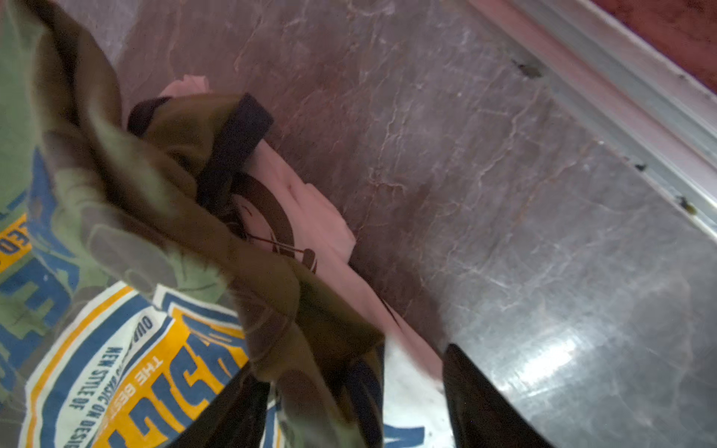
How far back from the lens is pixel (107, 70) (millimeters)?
90 millimeters
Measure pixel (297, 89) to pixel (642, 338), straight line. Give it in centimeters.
19.6 centimeters
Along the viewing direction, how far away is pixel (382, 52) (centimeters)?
13.0 centimeters
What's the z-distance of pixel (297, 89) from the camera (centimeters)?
14.5 centimeters
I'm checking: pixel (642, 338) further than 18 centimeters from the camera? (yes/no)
No
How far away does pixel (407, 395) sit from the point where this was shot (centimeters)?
11.2 centimeters
